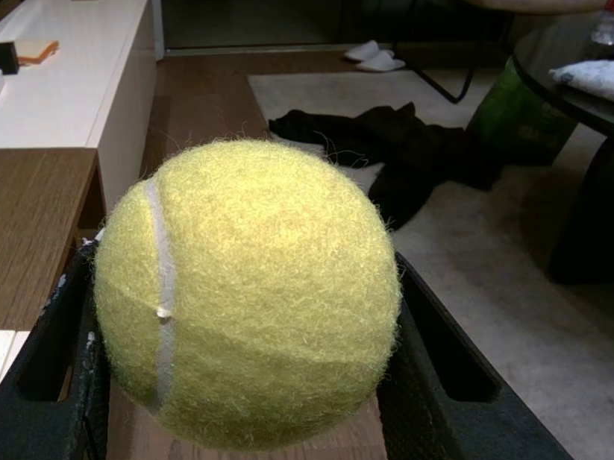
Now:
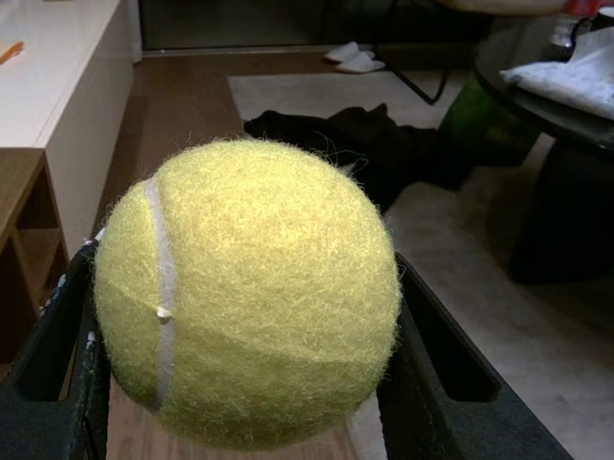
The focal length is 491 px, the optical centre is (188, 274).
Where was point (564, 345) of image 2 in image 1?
[609, 346]
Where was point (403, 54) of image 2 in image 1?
[422, 52]
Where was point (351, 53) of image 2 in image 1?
[370, 52]
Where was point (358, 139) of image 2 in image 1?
[388, 138]
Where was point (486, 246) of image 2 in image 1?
[522, 246]
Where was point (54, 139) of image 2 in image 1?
[103, 139]
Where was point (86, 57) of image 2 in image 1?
[124, 56]
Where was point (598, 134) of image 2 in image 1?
out of view
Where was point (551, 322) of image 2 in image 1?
[594, 323]
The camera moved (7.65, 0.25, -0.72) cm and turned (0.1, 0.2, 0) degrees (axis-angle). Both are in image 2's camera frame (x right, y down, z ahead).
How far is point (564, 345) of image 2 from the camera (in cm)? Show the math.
Same point in image 1: (609, 346)
Lens distortion: too large to triangulate
Estimated depth ≈ 94.2 cm
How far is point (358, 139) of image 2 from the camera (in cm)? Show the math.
Same point in image 1: (388, 138)
Lens distortion: small
Corrected for the turn = (388, 138) rotated by (-0.1, -0.2, 0) degrees = (386, 139)
Parallax in x = 386 - 358 = 28 px
Pixels from centre = 386 - 188 = 198 px
Depth = (focal length * move right - pixels from centre * move ahead) / parallax = (491 * 7.65 - 198 * (-0.72)) / 28 = (3756.15 - (-142.56)) / 28 = 3898.71 / 28 = 139.2 cm
